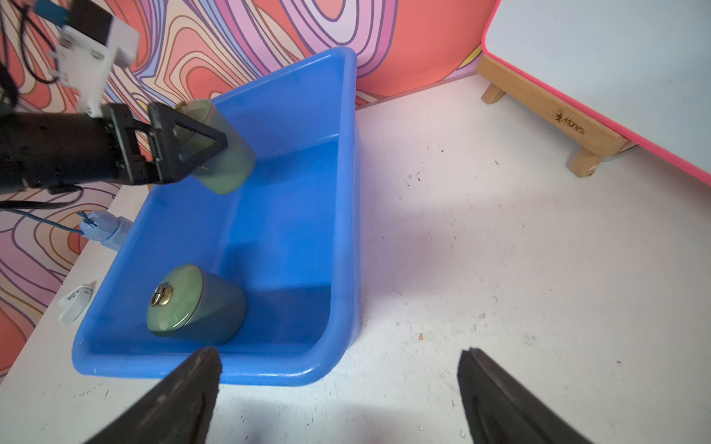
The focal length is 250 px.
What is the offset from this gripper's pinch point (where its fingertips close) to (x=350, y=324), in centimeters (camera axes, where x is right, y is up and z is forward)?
(0.4, -1.8, 8.4)

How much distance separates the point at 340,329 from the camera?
0.174 metres

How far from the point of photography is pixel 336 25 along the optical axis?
41.9 centimetres

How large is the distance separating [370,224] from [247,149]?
20.0cm

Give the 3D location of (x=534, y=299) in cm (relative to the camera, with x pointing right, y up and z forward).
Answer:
(18.5, -7.1, 24.1)

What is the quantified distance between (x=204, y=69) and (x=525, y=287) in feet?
2.047

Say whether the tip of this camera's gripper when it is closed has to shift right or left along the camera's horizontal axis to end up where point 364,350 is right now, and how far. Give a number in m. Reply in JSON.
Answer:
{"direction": "right", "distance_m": 0.022}

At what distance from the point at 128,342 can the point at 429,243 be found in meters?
0.365

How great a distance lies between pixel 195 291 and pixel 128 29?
256mm

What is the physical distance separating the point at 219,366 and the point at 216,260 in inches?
14.20

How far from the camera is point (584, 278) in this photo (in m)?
0.234

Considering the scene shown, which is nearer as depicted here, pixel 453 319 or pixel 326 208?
pixel 453 319

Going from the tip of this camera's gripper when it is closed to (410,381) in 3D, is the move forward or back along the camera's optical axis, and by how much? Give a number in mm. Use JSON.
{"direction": "forward", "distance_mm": 150}

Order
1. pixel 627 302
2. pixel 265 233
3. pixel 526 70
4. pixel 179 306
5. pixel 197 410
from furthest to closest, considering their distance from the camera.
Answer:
pixel 265 233, pixel 526 70, pixel 179 306, pixel 627 302, pixel 197 410

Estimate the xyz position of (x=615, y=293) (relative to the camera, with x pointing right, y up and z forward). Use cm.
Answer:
(24.2, -5.9, 22.1)

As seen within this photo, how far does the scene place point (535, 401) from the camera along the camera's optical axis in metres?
0.070

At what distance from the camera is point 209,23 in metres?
0.432

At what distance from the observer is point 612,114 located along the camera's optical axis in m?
0.239

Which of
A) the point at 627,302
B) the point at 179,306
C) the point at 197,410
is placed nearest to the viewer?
the point at 197,410

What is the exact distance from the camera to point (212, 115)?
0.305 meters

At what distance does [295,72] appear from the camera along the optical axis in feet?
1.276

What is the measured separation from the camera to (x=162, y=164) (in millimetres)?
242

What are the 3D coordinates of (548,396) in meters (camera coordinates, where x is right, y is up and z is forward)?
(0.170, -0.135, 0.206)

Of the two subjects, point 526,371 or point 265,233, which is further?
point 265,233

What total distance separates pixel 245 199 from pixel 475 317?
41.3 centimetres

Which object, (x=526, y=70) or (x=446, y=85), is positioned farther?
(x=446, y=85)

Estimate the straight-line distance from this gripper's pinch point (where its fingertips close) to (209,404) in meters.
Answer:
0.051
